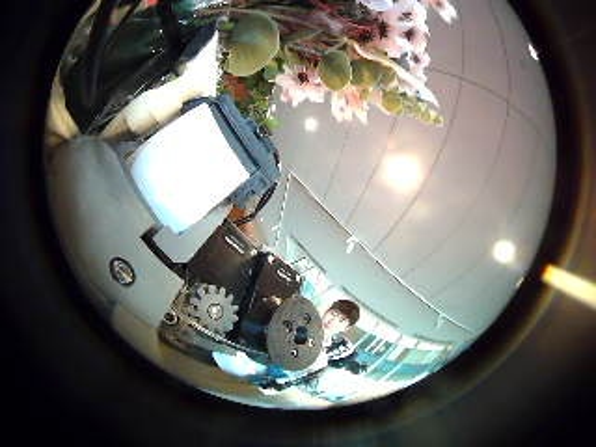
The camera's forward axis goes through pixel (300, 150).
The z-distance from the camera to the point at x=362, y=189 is 1.75 m.
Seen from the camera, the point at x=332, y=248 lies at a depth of 2.13 m.
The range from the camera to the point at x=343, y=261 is 1.90 m.
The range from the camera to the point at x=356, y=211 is 1.80 m.
